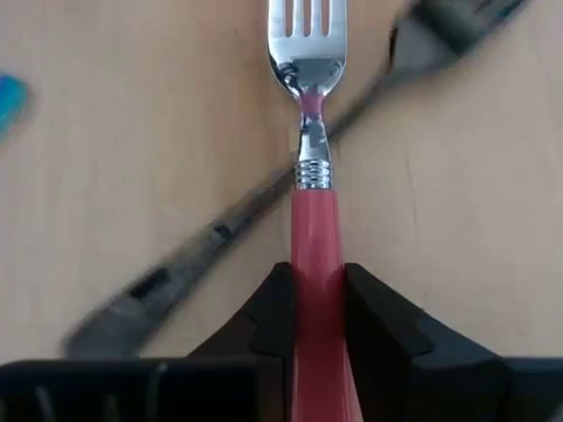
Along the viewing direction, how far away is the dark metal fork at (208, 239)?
12.3 cm.
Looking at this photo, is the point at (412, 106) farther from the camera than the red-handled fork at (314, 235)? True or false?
true
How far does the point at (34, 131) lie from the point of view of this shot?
It's about 13.7 cm away.
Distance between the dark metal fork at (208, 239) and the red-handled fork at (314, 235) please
Around 4.1 cm, point to point.
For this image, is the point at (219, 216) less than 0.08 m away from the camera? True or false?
false
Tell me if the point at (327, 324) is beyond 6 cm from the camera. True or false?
true
